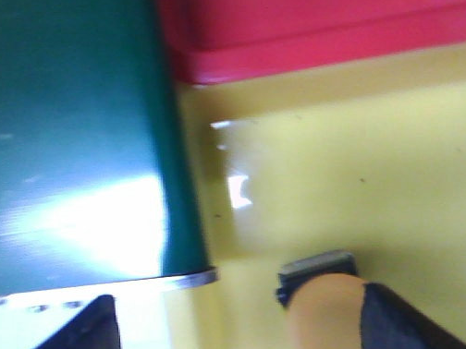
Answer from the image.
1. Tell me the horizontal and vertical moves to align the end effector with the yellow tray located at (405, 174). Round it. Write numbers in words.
Right: eight centimetres and up: zero centimetres
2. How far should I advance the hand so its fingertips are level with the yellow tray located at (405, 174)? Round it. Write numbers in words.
Thirteen centimetres
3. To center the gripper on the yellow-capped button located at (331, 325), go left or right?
Right
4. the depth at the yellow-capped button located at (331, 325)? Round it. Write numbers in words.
Sixteen centimetres
